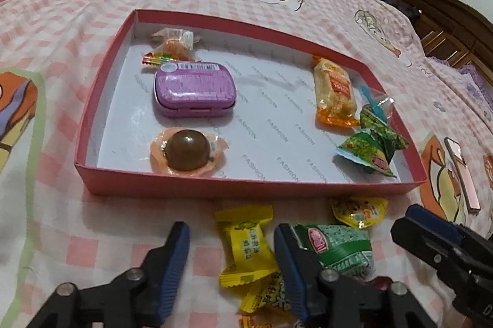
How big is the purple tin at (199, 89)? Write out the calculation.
Actual size ≈ 5.8 cm
Edge pixels: (153, 89), (236, 89)
Apparent size = 236 - 153 = 83 px
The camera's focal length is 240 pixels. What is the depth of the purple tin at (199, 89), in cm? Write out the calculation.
Depth = focal length · actual size / apparent size = 240 · 5.8 / 83 = 16.8 cm
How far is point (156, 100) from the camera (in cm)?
15.3
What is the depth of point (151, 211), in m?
0.127
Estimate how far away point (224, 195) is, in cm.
13.3
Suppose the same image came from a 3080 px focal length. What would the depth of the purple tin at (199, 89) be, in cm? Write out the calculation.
Depth = focal length · actual size / apparent size = 3080 · 5.8 / 83 = 215.2 cm
